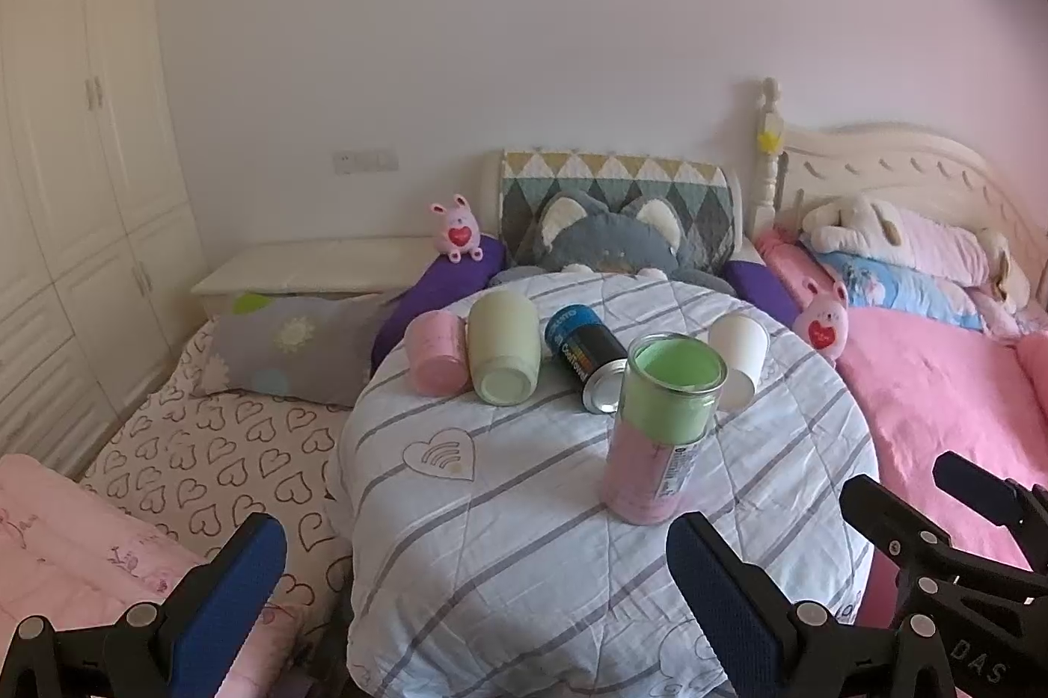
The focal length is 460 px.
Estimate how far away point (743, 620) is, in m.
0.070
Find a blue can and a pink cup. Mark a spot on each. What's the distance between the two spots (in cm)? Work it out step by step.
Blue can: at (580, 341), depth: about 43.2 cm
Pink cup: at (435, 338), depth: about 45.2 cm
Gap across the image: about 14.0 cm
Depth gap = 45.2 - 43.2 = 2.0 cm
Distance = sqrt(gap across the image^2 + depth gap^2) = sqrt(14.0^2 + 2.0^2) = 14.1 cm
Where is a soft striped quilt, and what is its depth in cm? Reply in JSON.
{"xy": [506, 598], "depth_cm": 29.0}
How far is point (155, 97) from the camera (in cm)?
133.6
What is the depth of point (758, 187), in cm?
111.3
